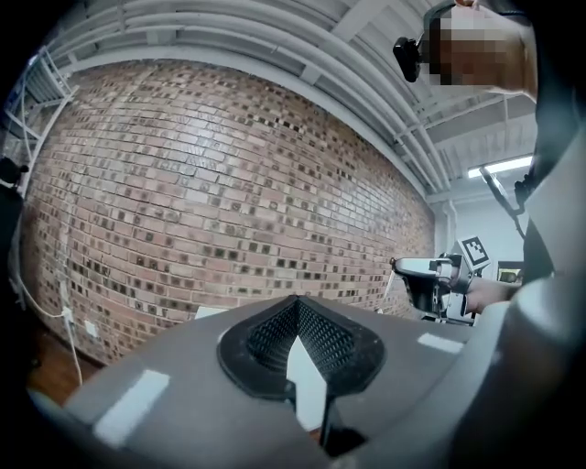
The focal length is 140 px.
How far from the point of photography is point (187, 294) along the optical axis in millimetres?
543

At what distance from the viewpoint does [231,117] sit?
2.150 feet

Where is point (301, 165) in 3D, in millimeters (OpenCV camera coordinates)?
(45, -436, 852)

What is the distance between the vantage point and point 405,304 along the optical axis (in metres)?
1.471

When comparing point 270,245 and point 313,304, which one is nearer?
point 313,304

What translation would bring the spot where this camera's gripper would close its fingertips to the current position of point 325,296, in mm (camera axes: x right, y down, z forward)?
(203, 390, 776)

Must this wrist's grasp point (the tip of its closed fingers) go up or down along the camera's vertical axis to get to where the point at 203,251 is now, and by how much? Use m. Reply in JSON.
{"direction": "down", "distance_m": 0.041}

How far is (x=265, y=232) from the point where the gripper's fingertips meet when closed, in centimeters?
64.6

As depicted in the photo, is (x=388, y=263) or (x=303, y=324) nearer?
(x=303, y=324)

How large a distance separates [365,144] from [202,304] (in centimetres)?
186.7

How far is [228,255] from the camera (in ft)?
2.115

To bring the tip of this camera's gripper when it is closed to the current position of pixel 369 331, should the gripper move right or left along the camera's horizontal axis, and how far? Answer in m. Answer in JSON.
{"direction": "right", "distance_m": 0.031}

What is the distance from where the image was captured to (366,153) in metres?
1.196

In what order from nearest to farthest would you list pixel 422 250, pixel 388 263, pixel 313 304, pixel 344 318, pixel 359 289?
pixel 344 318
pixel 313 304
pixel 359 289
pixel 388 263
pixel 422 250

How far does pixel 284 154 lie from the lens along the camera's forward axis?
0.801 meters

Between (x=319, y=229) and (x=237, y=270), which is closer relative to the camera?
(x=237, y=270)

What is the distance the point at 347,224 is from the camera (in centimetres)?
100.1

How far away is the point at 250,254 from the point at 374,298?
3.901ft

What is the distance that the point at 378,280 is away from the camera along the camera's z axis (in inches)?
45.82

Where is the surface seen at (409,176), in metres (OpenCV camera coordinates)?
(1.775, -0.860, 1.689)

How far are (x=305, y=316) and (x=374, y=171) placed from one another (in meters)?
1.531

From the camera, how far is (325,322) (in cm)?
7.6

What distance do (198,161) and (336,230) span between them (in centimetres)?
94.1

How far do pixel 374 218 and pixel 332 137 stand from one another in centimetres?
80.0

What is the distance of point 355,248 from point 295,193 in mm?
635

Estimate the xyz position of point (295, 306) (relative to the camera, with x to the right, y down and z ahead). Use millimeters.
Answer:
(0, 59, 102)

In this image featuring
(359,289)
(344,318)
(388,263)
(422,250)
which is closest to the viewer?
(344,318)
